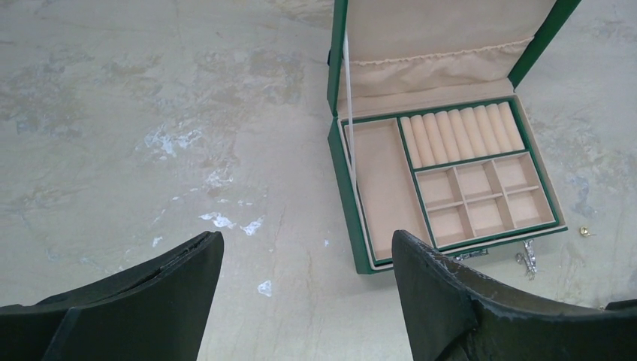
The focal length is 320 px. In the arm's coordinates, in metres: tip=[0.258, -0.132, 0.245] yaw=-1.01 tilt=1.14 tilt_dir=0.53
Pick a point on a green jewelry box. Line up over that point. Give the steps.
Green jewelry box: at (443, 178)
Spot straight below the gripper: (298, 267)
Offset right in the picture ~ 0.160 m
Offset up in the picture ~ 0.095 m
Picture right, in the arm's axes = (cos(yaw), sin(yaw)) = (cos(-1.01), sin(-1.01)) = (0.532, -0.847)
Picture up, in the arm's axes = (-sin(yaw), cos(yaw)) = (0.847, 0.532)
Move = offset right * picture right + offset up * picture up = 0.160 * (0.532, -0.847) + 0.095 * (0.847, 0.532) = (0.166, -0.085) m
New position = tip + move = (0.258, -0.132) + (0.166, -0.085) = (0.424, -0.217) m
Distance to move = sqrt(0.166**2 + (-0.085)**2) = 0.186 m
Lined up to begin with (within 0.02 m)? 0.186 >= 0.02, so no
